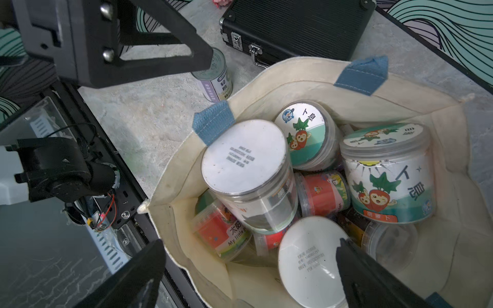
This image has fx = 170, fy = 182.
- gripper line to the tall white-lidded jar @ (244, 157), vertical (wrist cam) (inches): up by 0.5
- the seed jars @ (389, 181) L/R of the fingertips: right
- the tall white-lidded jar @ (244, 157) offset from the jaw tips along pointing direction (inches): 3.1
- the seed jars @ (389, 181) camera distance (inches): 7.1
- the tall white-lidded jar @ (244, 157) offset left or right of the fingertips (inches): left by 0.3
